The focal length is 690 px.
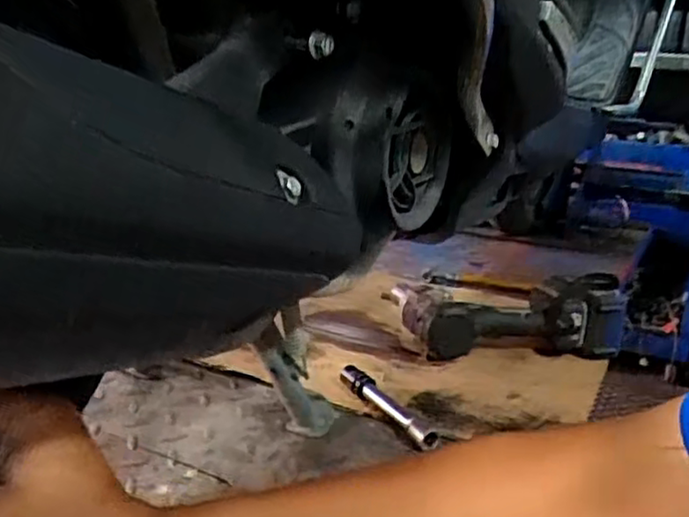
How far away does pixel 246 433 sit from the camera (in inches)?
24.97

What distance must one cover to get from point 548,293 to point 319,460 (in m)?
0.401

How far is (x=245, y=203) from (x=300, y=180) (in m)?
0.057

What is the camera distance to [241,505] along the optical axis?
1.157 feet

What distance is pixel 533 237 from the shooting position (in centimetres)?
140.9

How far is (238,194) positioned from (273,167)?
0.156 feet

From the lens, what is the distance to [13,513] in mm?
309

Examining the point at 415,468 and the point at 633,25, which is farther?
the point at 633,25

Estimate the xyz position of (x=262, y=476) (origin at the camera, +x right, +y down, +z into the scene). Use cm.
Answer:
(-6.8, 18.1, 57.1)

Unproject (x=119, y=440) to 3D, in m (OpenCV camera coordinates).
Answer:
(-0.198, 0.160, 0.606)

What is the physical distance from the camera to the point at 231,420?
65.5 cm

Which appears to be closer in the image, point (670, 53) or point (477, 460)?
point (477, 460)

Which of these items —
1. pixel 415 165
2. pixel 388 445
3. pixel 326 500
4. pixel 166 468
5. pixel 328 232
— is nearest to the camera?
pixel 328 232

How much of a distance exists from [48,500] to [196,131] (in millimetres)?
181

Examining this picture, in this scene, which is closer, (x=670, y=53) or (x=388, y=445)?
(x=388, y=445)

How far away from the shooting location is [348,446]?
0.624m

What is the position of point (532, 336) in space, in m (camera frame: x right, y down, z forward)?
(0.226, 0.093, 0.823)

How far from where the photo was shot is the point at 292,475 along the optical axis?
0.575m

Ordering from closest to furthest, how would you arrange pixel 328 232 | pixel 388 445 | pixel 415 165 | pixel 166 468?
pixel 328 232, pixel 415 165, pixel 166 468, pixel 388 445

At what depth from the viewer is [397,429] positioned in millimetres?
640

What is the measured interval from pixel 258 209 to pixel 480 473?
0.201 m

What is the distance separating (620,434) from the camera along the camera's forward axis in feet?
1.243

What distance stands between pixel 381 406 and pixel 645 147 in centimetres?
155.8
